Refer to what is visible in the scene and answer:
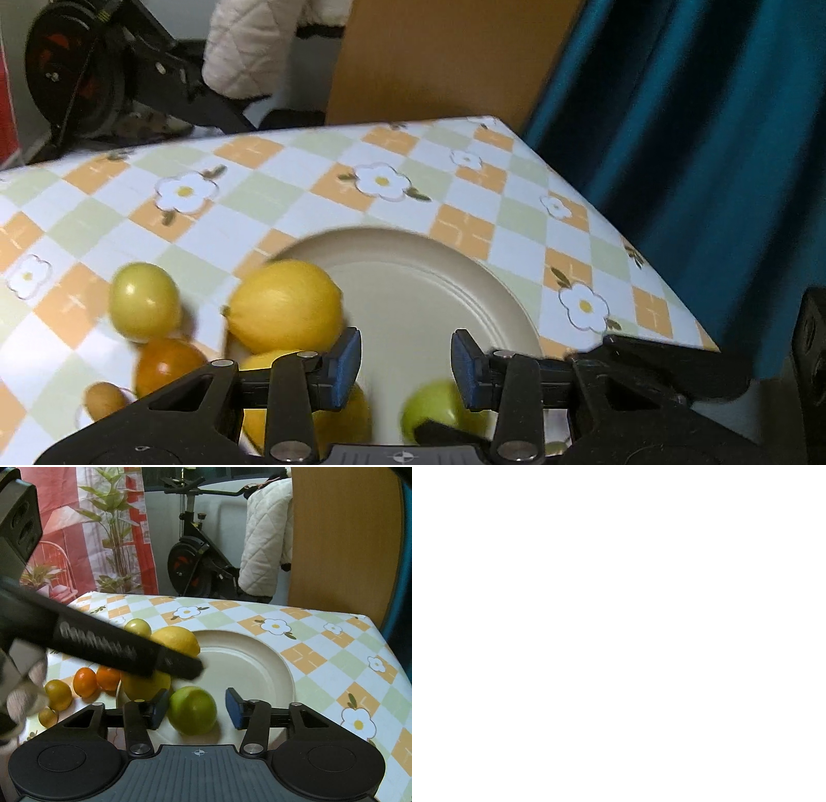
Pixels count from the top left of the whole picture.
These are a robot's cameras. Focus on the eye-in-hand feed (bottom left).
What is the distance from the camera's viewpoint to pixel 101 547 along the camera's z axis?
2.705 feet

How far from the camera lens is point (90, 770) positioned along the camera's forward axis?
0.040 m

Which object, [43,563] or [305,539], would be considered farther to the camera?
[43,563]

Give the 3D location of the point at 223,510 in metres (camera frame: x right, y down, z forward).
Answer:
(0.180, -0.961, 1.102)

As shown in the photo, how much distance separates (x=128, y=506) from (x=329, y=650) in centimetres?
111.9

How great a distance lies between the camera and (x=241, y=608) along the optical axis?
38.5 centimetres

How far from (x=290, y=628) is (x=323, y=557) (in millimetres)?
262

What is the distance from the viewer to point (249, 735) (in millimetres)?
66

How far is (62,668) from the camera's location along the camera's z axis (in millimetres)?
275

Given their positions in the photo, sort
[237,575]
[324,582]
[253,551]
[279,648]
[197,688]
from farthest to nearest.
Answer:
[237,575]
[253,551]
[324,582]
[279,648]
[197,688]

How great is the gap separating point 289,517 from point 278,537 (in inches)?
3.70

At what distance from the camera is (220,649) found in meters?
0.267

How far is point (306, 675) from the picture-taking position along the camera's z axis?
0.728 ft

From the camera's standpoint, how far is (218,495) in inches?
40.95

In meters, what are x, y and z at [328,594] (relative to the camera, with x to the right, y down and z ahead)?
(0.351, -0.142, 0.416)

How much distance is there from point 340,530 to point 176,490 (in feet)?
2.655

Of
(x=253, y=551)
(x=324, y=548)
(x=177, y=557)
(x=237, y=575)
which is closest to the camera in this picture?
(x=324, y=548)

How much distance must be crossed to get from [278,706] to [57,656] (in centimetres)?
38.4

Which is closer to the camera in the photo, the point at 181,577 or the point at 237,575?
the point at 237,575

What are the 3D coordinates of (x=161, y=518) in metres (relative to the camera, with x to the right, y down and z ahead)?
(-0.286, -1.009, 1.253)

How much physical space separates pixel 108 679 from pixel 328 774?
0.233 metres

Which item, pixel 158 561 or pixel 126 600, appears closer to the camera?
pixel 126 600

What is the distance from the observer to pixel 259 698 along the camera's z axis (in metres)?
0.195
